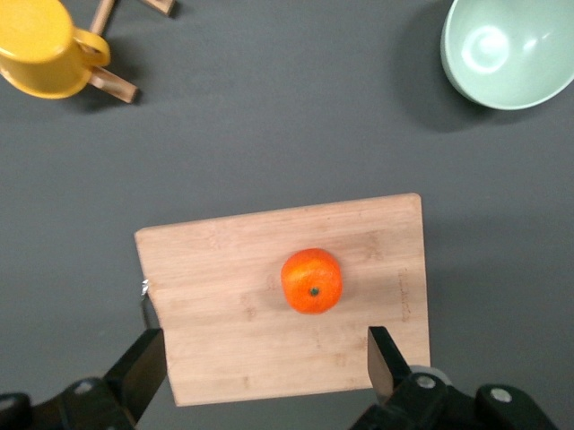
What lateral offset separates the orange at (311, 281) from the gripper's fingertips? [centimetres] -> It comes to 3 cm right.
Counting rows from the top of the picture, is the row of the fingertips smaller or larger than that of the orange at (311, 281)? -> The row number is larger for the fingertips.
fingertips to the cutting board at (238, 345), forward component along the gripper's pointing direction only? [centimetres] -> Around 26 cm forward.
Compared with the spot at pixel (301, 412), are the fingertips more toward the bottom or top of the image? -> The fingertips are nearer the top of the image than the spot at pixel (301, 412).
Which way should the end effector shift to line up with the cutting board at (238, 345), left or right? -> The answer is left.
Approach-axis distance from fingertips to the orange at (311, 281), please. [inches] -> 7 in in the pointing direction.
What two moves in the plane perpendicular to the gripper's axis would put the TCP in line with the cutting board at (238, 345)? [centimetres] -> The gripper should go 5 cm left and 12 cm down.
